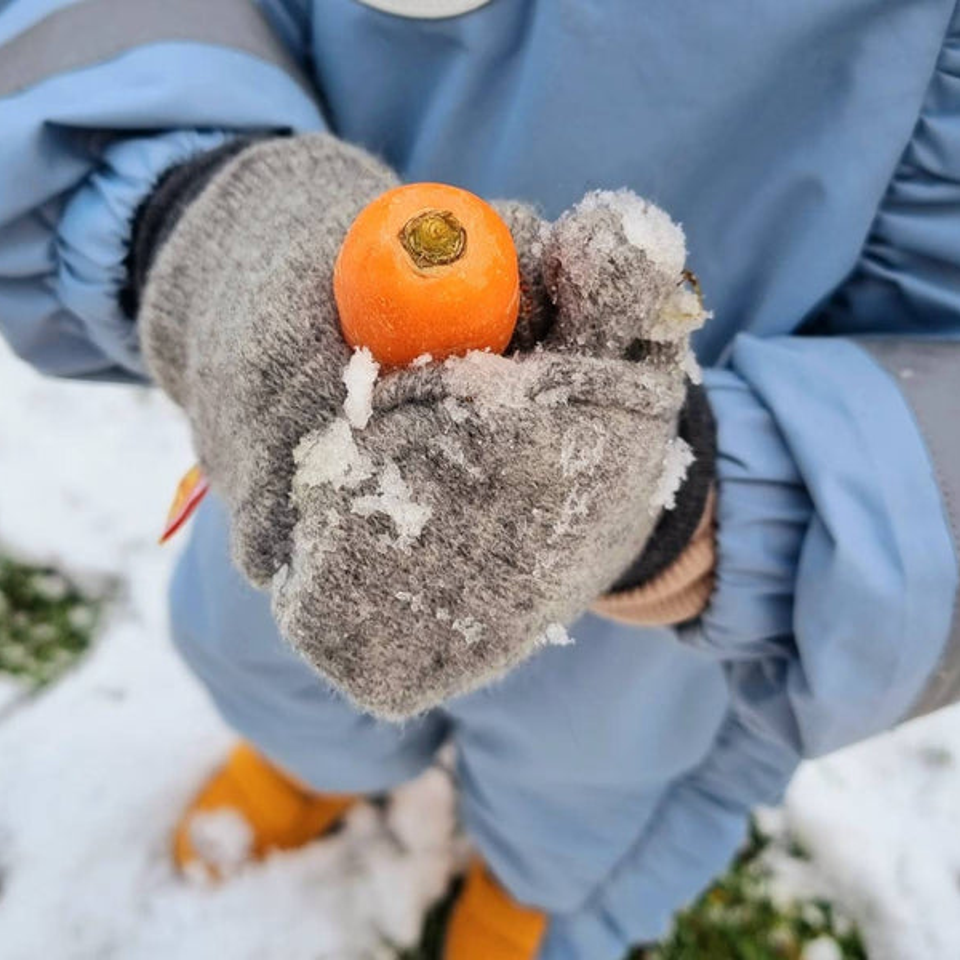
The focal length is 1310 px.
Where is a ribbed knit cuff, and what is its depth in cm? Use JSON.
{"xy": [685, 500], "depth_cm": 34.5}
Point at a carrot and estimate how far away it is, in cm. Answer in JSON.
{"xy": [428, 276], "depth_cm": 26.4}
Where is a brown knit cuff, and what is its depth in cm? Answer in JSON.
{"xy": [671, 584], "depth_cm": 35.9}
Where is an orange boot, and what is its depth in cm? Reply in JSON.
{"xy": [250, 816], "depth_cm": 62.1}
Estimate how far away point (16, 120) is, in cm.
36.8
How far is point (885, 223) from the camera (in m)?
0.358
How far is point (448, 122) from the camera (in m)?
0.377
